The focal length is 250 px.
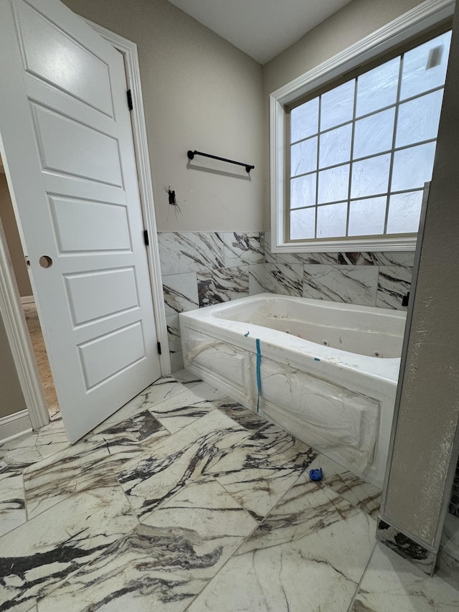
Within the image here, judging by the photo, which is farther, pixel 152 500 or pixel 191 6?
pixel 191 6

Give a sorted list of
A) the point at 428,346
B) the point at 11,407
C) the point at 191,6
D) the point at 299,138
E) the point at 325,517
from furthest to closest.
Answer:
1. the point at 299,138
2. the point at 191,6
3. the point at 11,407
4. the point at 325,517
5. the point at 428,346

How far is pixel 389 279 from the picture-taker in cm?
179

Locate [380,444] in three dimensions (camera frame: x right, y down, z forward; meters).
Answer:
(0.60, 0.55, 0.97)

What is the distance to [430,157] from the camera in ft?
5.43

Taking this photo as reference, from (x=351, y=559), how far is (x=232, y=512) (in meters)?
0.42

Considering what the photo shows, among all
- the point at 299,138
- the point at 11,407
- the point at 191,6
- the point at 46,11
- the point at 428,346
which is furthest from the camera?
the point at 299,138

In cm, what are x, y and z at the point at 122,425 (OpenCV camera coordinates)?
(-64, 72, 148)

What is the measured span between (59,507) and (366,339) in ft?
6.31

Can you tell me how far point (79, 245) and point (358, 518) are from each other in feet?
5.78

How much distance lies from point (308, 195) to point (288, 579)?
2515mm

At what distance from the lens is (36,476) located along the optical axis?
117 cm

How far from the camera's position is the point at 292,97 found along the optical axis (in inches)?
84.7

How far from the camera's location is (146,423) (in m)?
1.48

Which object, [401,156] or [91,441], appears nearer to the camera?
[91,441]

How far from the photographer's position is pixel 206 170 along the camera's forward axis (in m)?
2.02

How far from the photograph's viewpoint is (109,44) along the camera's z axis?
4.62 ft

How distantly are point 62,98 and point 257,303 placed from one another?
5.95 ft

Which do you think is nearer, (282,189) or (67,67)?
(67,67)

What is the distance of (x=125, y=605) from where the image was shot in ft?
2.35

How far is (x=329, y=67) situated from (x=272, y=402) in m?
2.40

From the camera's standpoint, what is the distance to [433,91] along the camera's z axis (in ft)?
5.21

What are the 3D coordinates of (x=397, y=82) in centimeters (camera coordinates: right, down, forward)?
(116, -155, 170)
